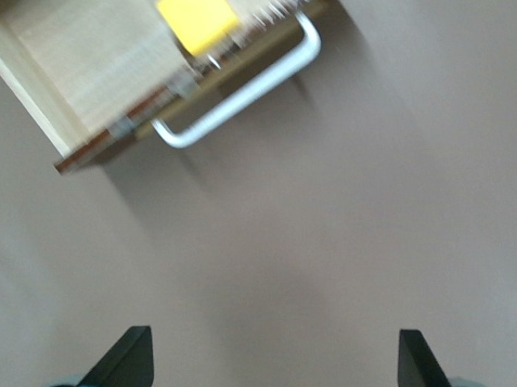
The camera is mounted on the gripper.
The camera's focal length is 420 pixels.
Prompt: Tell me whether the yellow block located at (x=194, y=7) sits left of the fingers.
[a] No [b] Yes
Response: b

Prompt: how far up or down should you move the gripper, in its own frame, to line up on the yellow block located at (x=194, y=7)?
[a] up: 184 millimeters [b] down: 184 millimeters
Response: a

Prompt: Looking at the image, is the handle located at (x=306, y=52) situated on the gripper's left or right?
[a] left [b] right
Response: b

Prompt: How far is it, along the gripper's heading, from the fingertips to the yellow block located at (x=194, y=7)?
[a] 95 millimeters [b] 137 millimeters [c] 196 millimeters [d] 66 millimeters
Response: c

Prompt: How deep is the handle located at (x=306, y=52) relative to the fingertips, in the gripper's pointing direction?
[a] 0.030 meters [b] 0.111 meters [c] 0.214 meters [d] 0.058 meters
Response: c

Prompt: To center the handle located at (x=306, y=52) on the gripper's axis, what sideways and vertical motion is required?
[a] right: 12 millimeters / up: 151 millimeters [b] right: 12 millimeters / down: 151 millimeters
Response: a

